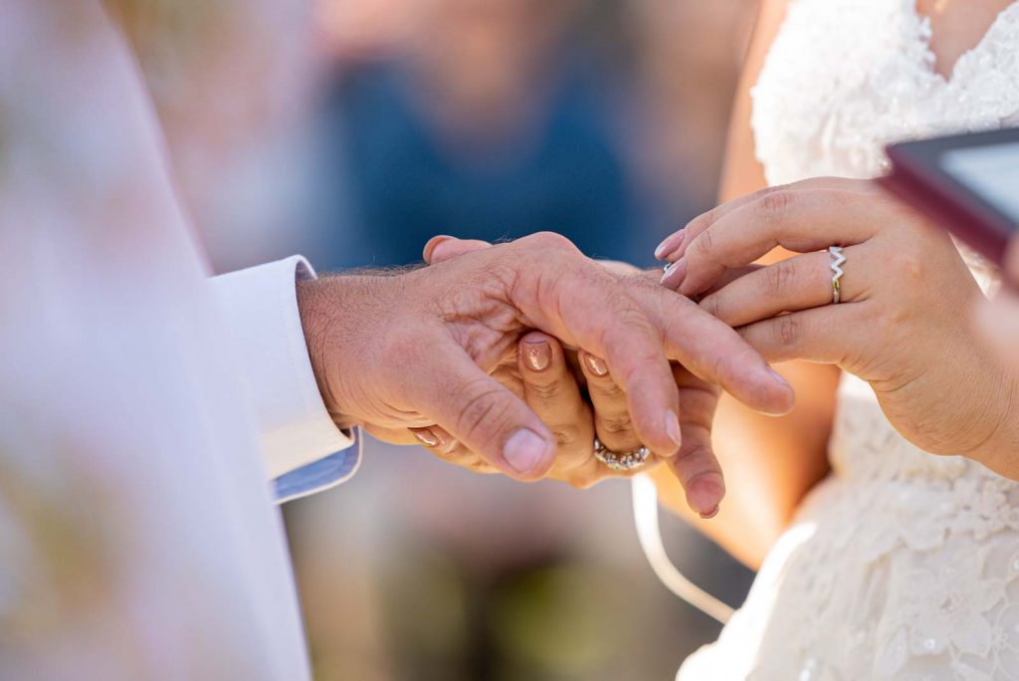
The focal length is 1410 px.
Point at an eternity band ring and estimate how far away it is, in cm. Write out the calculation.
Pixel: (621, 457)
Opposite edges: (594, 454), (646, 461)
Span in the image = sqrt((646 - 594)^2 + (461 - 454)^2) = 52 px
Physical span ≈ 2.1 cm
Distance from the camera = focal length * physical span / span in the image = 1410 * 2.1 / 52 = 56.9 cm
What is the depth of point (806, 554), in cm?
57.0
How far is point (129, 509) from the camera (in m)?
0.327
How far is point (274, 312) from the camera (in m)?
0.533
